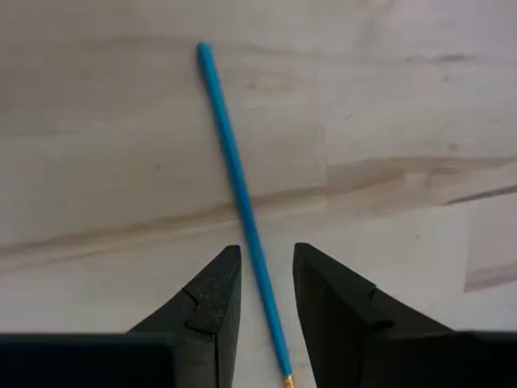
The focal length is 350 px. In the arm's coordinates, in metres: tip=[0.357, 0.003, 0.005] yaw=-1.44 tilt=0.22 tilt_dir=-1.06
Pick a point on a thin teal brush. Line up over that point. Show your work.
Thin teal brush: pixel (233, 162)
Going straight down, the gripper lands at: (253, 236)
Gap right in the picture ≈ -0.008 m
Gap up in the picture ≈ 0.027 m
Picture right, in the arm's axes = (cos(yaw), sin(yaw)) = (cos(-1.44), sin(-1.44)) = (0.130, -0.991)
Picture up, in the arm's axes = (-sin(yaw), cos(yaw)) = (0.991, 0.130)
Move = gap right × picture right + gap up × picture up = -0.008 × (0.130, -0.991) + 0.027 × (0.991, 0.130) = (0.026, 0.011) m
Goal = tip + move = (0.357, 0.003) + (0.026, 0.011) = (0.383, 0.014) m
Distance to move = √(0.026² + 0.011²) = 0.028 m
Lined up before moving (within 0.02 m)? 0.028 ≥ 0.02, so no
